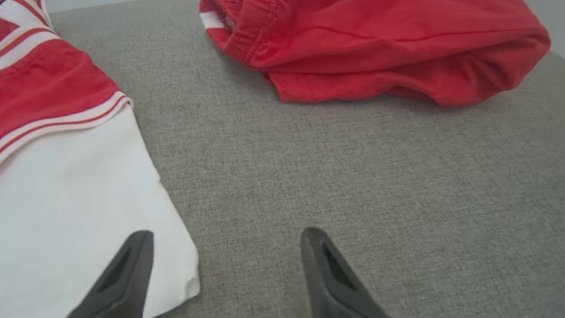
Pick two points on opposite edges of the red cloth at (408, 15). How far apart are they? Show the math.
True span ≈ 19.7 cm
Edges: (199, 9), (538, 20)
Span in pixels = √((538 − 199)² + (20 − 9)²) = 339 px
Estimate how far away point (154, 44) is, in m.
0.267
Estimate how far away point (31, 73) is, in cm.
21.4
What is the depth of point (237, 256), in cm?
15.2
